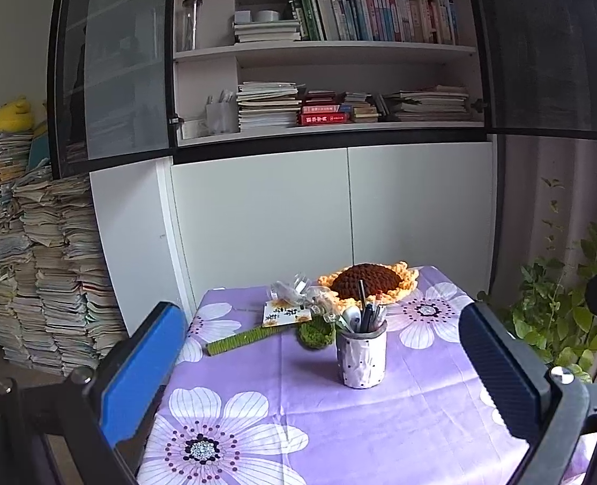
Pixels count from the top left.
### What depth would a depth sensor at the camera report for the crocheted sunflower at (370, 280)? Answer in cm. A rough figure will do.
61 cm or so.

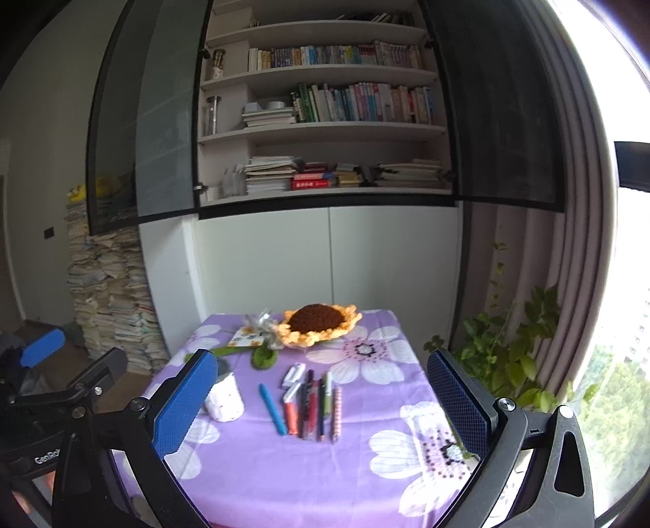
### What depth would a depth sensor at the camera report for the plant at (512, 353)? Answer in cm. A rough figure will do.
53 cm or so.

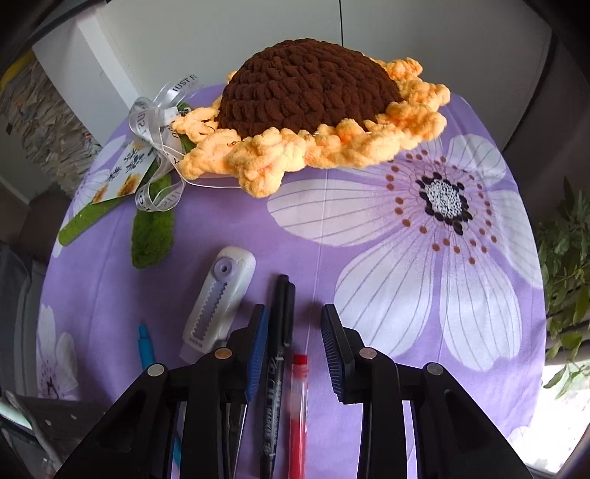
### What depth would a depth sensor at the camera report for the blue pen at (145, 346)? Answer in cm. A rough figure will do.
12 cm or so.

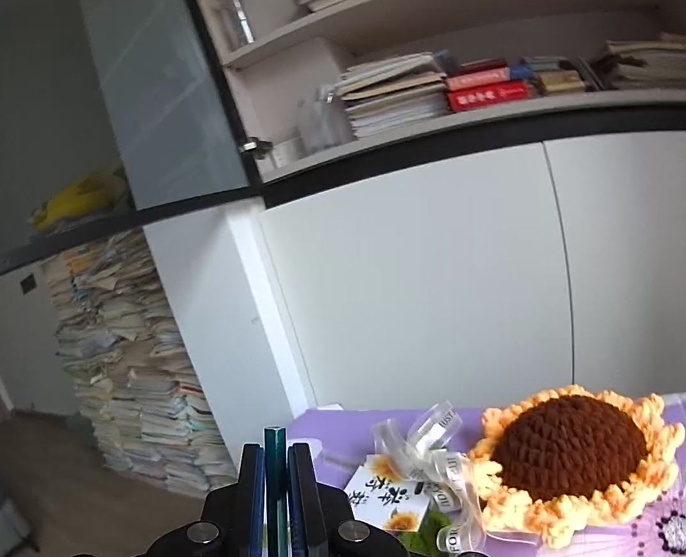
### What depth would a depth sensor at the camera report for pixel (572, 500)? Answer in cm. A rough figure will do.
21 cm or so.

